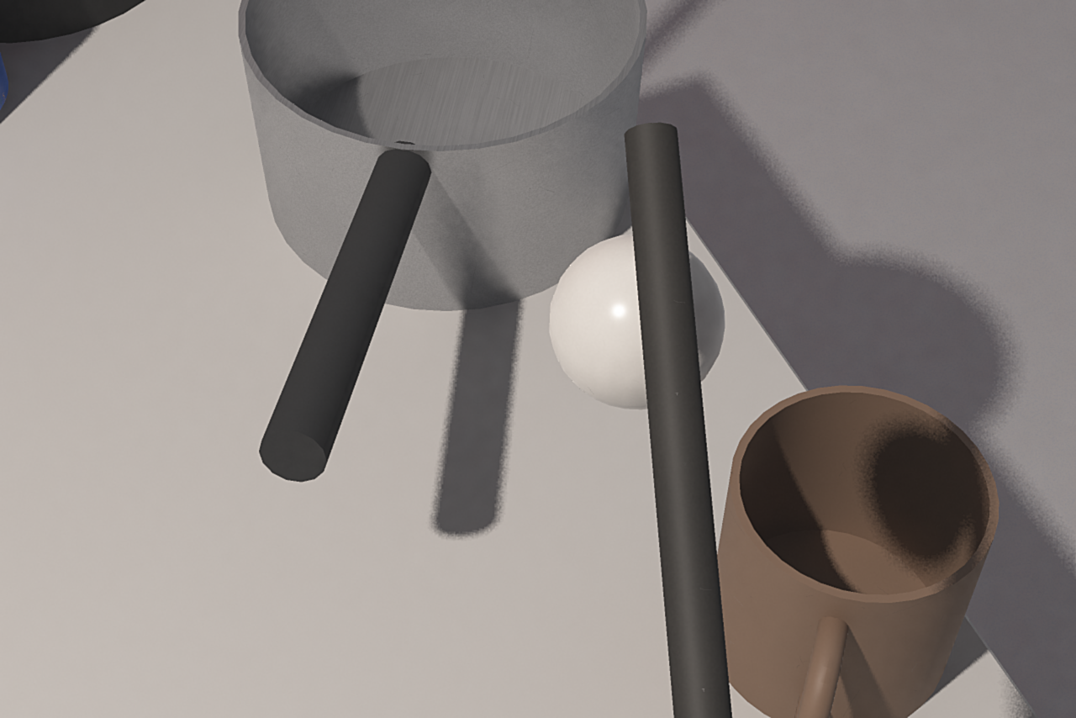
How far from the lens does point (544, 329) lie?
2.409 ft

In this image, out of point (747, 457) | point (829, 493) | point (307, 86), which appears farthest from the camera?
point (307, 86)

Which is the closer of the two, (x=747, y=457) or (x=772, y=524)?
(x=747, y=457)

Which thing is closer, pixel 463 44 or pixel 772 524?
pixel 772 524

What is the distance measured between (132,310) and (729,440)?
259 mm

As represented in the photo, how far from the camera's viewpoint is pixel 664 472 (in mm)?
337

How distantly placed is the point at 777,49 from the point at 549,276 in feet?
4.42

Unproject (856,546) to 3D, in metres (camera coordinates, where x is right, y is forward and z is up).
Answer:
(0.121, 0.660, -0.071)

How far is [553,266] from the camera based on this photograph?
29.16 inches

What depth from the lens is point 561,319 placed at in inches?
15.08

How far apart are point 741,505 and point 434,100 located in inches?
12.83

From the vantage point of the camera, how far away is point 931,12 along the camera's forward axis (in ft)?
6.79

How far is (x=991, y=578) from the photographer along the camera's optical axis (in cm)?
155.1

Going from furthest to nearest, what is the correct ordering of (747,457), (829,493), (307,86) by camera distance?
(307,86), (829,493), (747,457)

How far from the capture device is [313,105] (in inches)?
32.20

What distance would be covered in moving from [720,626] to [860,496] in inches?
12.81

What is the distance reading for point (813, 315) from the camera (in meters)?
1.75

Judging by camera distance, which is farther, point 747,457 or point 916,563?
point 916,563

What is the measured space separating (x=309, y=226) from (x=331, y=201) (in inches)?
1.15

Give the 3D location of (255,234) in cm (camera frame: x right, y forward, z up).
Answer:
(-12.5, 76.8, 5.5)

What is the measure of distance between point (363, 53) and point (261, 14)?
0.09 metres

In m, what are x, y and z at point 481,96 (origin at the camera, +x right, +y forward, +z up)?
(-0.027, 0.824, 0.125)

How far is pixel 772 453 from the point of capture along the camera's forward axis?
61.4 cm
